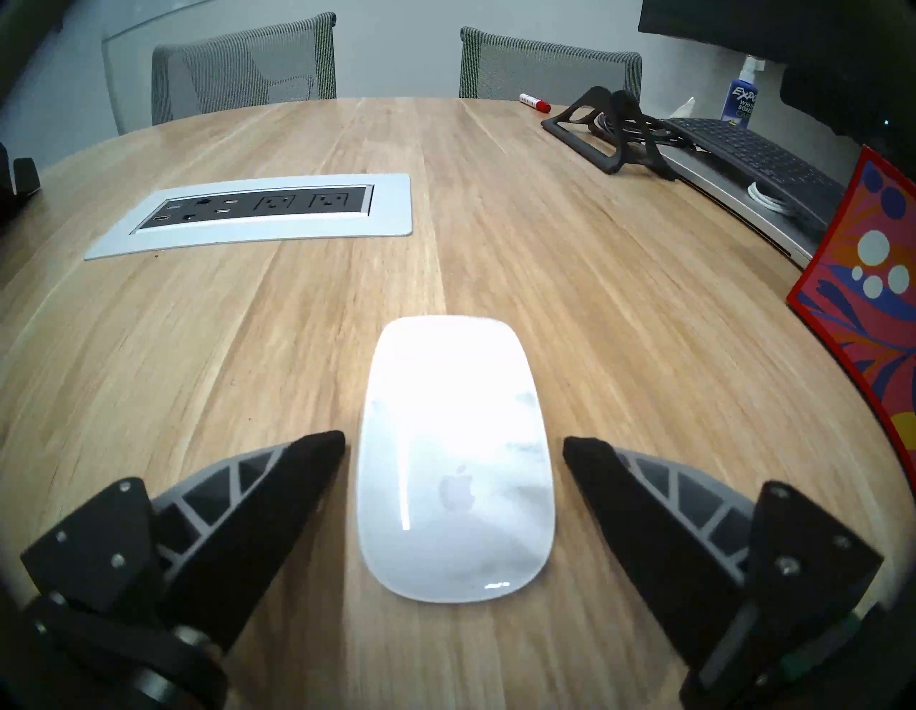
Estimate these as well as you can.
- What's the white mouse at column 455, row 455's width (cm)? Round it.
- Around 6 cm, I'd say.
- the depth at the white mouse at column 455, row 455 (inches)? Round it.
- Looks like 4 in.
